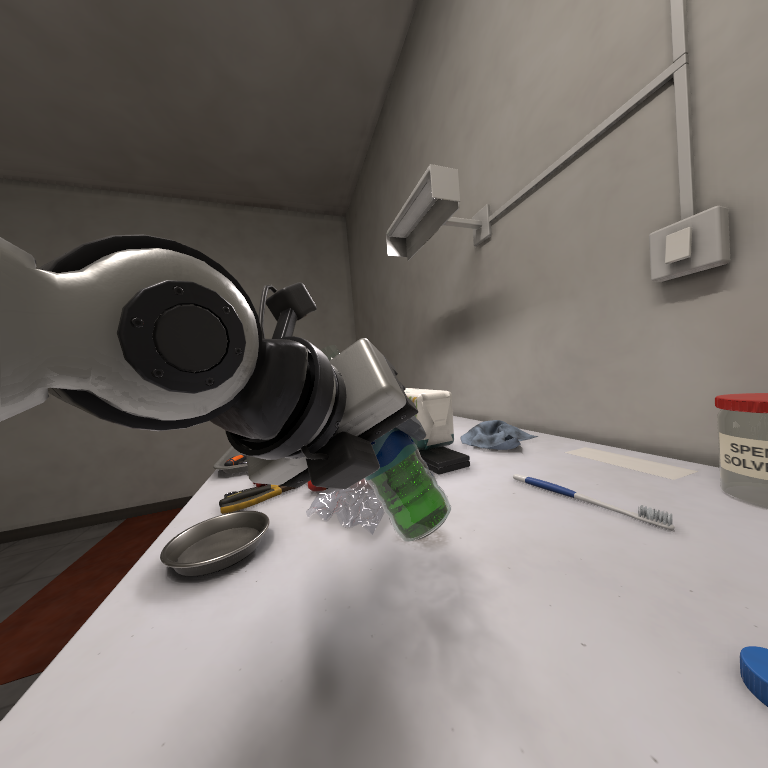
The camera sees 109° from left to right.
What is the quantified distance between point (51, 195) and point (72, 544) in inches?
95.87

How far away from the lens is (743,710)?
0.467 ft

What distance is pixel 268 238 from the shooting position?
7.984 feet

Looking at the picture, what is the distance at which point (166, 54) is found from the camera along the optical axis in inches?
50.00

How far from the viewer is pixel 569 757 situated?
0.429ft

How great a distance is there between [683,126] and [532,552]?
705 millimetres

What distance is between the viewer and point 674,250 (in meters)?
0.447

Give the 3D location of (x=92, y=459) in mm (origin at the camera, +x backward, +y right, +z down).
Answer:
(-2039, -2174, 563)

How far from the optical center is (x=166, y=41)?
4.013 feet

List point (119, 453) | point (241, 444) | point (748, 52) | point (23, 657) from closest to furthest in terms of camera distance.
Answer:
point (241, 444), point (748, 52), point (23, 657), point (119, 453)

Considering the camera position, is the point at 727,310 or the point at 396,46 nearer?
the point at 727,310

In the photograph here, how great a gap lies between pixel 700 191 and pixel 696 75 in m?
0.181

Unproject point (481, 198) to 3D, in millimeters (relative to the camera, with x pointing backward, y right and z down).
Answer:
(-909, 324, -617)

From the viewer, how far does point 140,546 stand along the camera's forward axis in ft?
5.540

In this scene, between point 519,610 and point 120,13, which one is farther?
point 120,13

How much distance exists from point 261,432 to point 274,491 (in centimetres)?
39.8

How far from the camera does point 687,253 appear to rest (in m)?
0.432

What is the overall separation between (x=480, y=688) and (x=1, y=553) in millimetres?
3100

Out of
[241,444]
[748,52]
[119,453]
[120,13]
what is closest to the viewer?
[241,444]

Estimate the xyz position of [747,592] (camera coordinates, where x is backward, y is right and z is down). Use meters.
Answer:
(-0.210, 0.279, 0.160)

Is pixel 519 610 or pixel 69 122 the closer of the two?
pixel 519 610

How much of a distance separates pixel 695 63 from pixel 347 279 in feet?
8.007

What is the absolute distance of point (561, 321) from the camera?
685 mm
